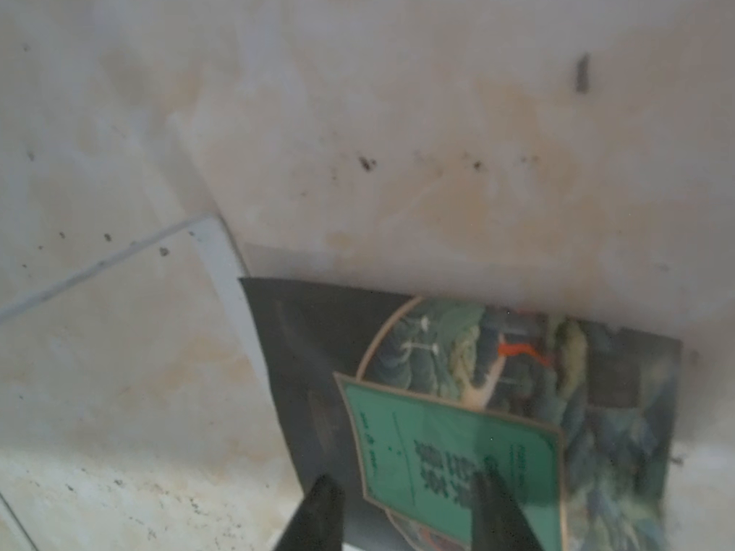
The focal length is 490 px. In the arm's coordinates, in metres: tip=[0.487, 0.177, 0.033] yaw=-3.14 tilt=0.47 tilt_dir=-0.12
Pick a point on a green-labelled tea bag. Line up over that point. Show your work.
Green-labelled tea bag: at (515, 407)
Spot straight below the gripper: (442, 431)
Gap right in the picture ~ 0.015 m
Gap up in the picture ~ 0.012 m
Picture right, in the arm's axes = (cos(yaw), sin(yaw)) = (cos(-3.14), sin(-3.14)) = (-1.000, -0.002)
Picture up, in the arm's axes = (-sin(yaw), cos(yaw)) = (0.002, -1.000)
Move = gap right * picture right + gap up * picture up = 0.015 * (-1.000, -0.002) + 0.012 * (0.002, -1.000) = (-0.015, -0.012) m
Target = tip + move = (0.487, 0.177) + (-0.015, -0.012) = (0.472, 0.165) m
Length of the move = sqrt((-0.015)**2 + (-0.012)**2) = 0.019 m
Lined up before the move (within 0.02 m)? 0.019 < 0.02, so yes
